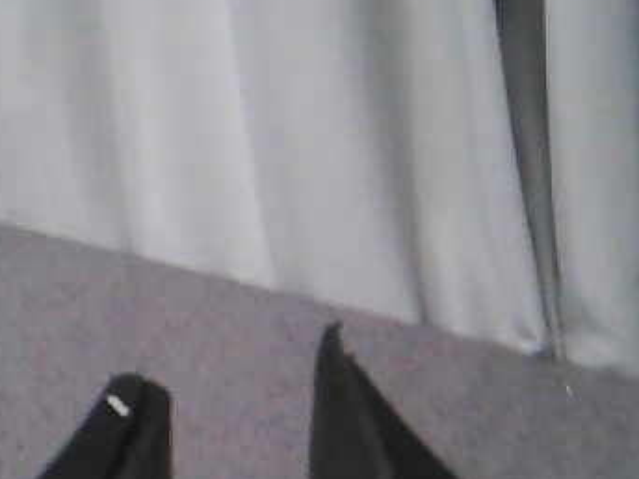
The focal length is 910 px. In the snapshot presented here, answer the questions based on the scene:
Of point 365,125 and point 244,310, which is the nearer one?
point 365,125

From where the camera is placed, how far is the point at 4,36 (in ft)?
2.212

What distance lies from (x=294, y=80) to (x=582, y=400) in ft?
0.865

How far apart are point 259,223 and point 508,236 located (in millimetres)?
184

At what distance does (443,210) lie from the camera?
0.617 m

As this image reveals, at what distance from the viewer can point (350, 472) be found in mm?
92

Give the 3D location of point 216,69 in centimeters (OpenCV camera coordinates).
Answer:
(-7.1, -11.7, 62.2)

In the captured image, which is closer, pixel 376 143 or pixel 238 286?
pixel 376 143

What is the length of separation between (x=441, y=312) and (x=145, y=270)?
23.0 cm

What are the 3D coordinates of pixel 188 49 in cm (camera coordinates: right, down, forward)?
(-9.0, -13.2, 62.2)

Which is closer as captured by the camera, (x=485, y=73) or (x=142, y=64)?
(x=485, y=73)

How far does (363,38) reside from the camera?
55.7 cm

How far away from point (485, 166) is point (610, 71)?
9.0cm

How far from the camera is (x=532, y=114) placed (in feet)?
1.782

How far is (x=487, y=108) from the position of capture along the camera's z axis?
1.752 ft

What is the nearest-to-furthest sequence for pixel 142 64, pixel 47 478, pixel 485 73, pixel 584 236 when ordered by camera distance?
pixel 47 478
pixel 485 73
pixel 584 236
pixel 142 64

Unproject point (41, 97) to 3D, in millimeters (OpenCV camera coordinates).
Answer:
(-217, -111, 693)

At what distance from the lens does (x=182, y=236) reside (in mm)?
712

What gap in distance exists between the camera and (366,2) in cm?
54.7

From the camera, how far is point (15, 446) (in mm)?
551

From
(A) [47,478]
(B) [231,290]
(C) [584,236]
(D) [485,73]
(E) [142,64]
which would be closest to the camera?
(A) [47,478]

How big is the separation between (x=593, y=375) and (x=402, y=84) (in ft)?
0.714

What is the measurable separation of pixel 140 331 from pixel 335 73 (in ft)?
0.755
